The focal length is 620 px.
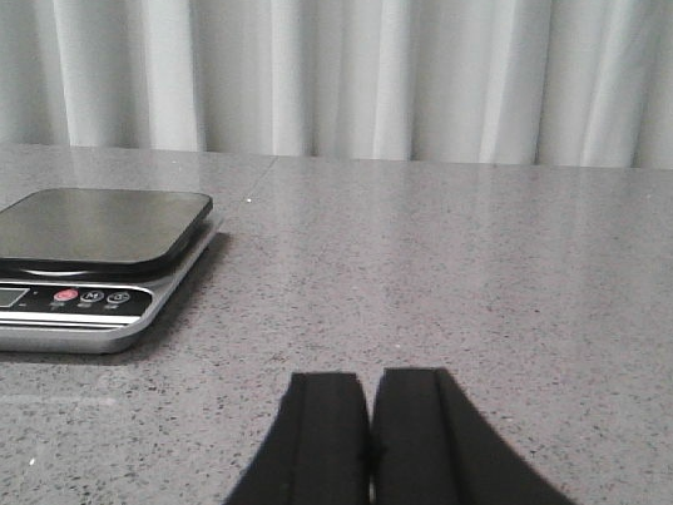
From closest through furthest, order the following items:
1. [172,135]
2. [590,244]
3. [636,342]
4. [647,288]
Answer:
[636,342] → [647,288] → [590,244] → [172,135]

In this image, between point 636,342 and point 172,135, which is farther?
point 172,135

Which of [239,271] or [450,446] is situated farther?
[239,271]

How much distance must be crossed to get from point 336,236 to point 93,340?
0.24 meters

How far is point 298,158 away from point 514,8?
30.7cm

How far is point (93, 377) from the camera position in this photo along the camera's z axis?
0.31 metres

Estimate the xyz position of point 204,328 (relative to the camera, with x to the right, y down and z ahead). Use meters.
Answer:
(-0.076, 0.044, 0.360)

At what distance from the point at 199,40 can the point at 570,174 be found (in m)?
0.47

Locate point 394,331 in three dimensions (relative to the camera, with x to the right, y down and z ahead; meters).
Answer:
(0.034, 0.046, 0.361)

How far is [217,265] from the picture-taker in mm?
448

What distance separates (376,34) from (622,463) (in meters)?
0.60

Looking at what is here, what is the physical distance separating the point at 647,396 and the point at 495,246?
8.19 inches

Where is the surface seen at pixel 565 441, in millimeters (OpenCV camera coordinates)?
(101, 83, 271)

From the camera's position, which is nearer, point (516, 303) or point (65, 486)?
point (65, 486)

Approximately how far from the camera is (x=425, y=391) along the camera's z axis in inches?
4.04

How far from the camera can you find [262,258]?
18.13 inches

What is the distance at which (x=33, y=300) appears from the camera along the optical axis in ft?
1.13

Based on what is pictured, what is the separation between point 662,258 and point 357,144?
16.28 inches

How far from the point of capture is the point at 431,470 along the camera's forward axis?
83mm

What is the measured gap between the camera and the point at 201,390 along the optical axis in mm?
303

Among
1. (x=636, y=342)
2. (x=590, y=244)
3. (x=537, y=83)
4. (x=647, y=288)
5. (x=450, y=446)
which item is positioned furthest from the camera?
(x=537, y=83)

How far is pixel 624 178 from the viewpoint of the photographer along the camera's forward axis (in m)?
0.71

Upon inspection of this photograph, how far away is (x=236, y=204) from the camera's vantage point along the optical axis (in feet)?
1.92
